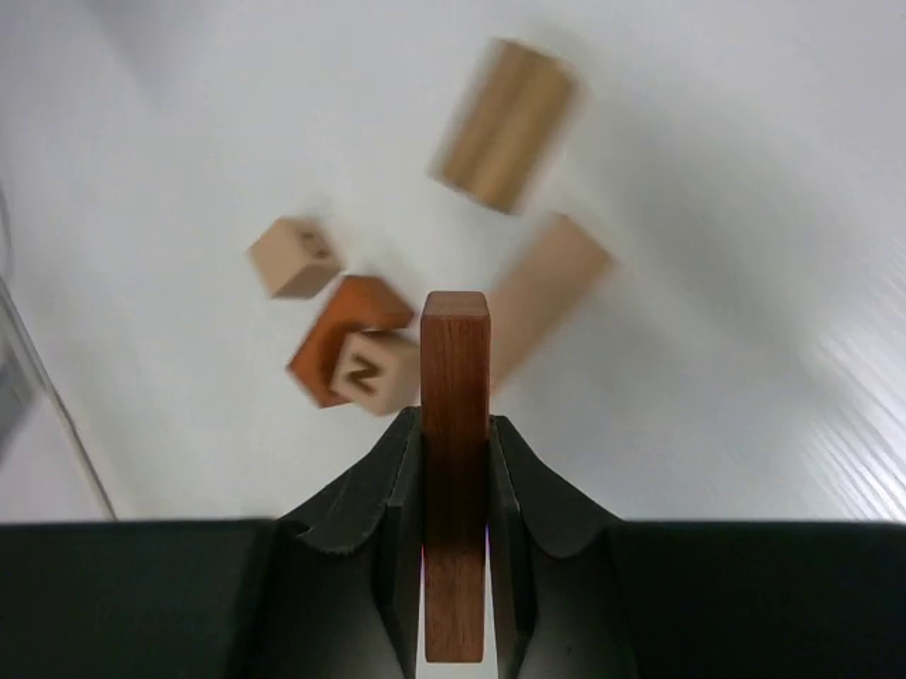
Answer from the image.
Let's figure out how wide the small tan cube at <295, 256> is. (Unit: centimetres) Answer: Approximately 4.1 cm.
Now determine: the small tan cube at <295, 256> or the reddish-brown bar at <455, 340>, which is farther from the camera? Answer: The small tan cube.
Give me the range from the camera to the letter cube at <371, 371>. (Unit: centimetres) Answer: Approximately 25.5 cm.
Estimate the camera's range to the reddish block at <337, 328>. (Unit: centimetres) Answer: Approximately 25.9 cm.
